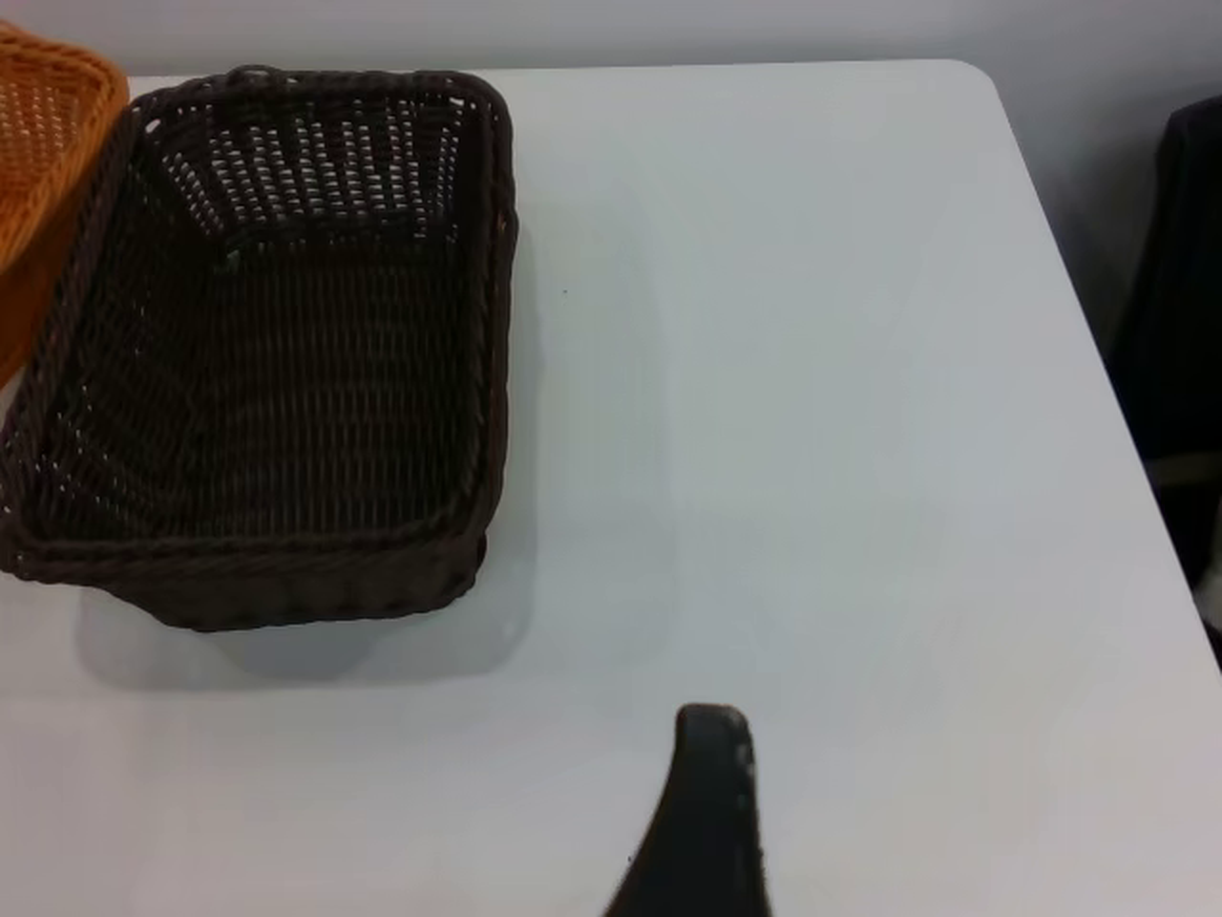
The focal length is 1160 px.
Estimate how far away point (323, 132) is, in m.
0.607
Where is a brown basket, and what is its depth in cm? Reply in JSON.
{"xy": [256, 428], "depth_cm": 56.4}
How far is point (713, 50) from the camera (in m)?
0.744
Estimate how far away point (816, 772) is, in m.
0.469
